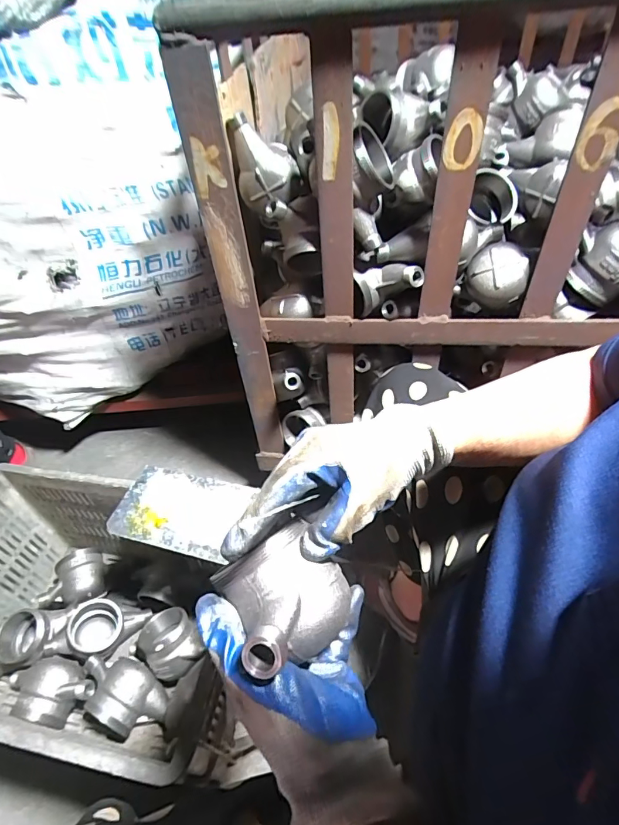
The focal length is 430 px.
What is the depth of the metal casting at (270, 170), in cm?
59.5
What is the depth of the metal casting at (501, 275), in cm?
56.7
